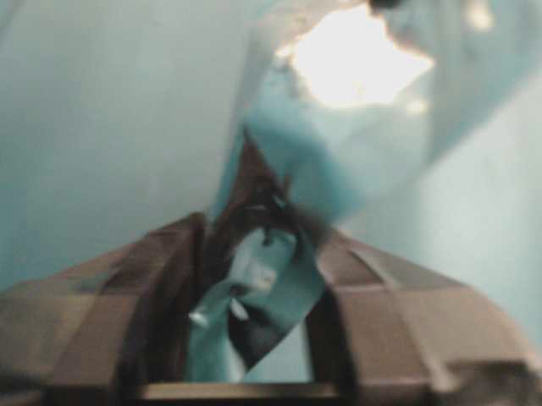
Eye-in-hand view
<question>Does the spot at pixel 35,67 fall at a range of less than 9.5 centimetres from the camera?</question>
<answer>No</answer>
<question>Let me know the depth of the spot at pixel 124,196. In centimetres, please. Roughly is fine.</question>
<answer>21</answer>
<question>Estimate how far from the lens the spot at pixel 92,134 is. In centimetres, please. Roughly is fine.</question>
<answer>22</answer>
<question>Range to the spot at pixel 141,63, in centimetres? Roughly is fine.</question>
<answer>24</answer>
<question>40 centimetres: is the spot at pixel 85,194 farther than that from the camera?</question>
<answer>No</answer>
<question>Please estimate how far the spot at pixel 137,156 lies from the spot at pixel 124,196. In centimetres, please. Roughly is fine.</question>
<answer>2</answer>
